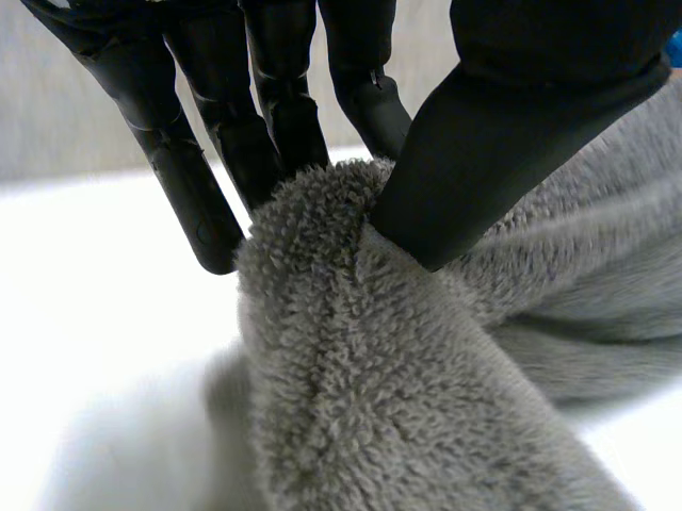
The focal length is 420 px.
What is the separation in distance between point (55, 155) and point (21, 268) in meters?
0.255

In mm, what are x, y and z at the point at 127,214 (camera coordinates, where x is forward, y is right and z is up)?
(492, -253, 53)

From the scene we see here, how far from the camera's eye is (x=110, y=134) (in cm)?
58.5

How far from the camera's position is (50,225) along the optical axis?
462 mm

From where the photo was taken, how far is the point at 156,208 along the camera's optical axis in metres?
0.508

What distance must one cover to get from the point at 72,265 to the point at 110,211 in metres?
0.138

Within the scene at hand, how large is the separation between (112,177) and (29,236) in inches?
7.68

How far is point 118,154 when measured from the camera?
0.600 metres

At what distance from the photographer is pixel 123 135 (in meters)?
0.593

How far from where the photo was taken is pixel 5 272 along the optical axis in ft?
1.222

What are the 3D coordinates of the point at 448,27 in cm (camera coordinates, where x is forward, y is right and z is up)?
(81.9, 20.9, 45.8)

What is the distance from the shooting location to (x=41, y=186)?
0.565 m

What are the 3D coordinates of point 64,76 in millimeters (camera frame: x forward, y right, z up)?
(532, -357, 236)

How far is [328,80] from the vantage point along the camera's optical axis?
72.8cm

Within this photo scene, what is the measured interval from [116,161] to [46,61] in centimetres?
14.2

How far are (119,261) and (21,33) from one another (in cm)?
33.9

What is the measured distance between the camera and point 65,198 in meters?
0.536
